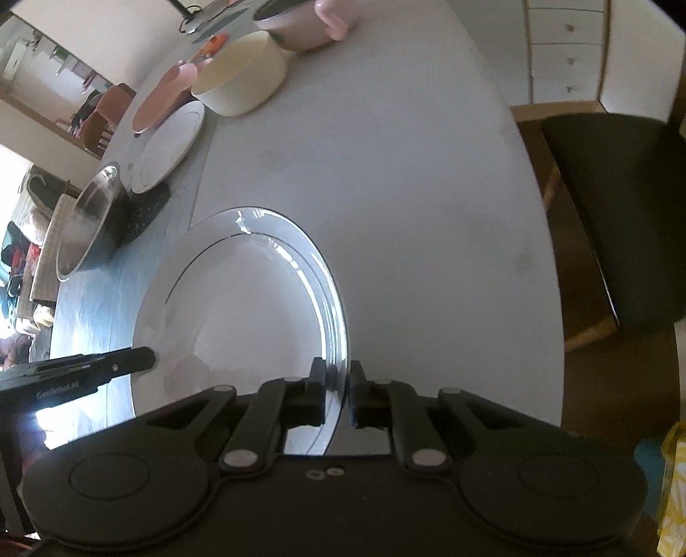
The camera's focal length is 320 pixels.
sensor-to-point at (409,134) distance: 21 centimetres
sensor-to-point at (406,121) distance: 22 centimetres
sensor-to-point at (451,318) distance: 17 centimetres
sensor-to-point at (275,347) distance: 17 centimetres
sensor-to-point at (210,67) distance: 30 centimetres
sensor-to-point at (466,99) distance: 20 centimetres
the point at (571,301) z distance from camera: 72 centimetres
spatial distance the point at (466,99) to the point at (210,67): 31 centimetres
